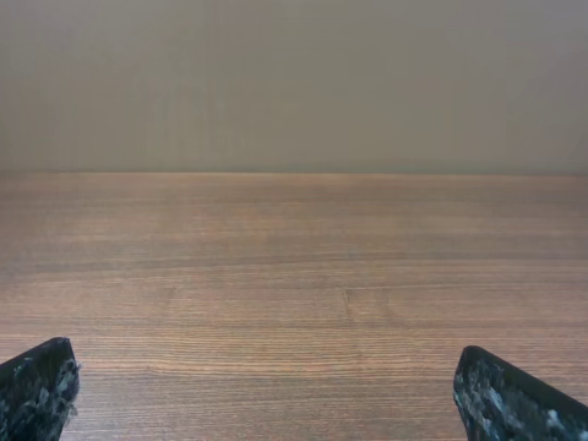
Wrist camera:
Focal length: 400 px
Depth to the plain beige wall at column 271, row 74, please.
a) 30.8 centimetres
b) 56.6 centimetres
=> b) 56.6 centimetres
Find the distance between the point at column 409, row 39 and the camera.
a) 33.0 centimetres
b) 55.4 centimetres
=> b) 55.4 centimetres
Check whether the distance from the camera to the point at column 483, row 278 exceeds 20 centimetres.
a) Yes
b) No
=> a) Yes
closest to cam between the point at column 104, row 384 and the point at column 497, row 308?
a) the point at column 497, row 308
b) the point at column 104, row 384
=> b) the point at column 104, row 384
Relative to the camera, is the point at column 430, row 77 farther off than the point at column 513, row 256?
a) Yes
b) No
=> a) Yes
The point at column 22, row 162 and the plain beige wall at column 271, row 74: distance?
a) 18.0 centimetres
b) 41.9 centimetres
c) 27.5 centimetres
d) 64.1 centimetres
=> b) 41.9 centimetres
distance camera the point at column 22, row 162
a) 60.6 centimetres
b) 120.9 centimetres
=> a) 60.6 centimetres
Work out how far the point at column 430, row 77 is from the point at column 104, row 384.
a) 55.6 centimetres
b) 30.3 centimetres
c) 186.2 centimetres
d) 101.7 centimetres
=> a) 55.6 centimetres
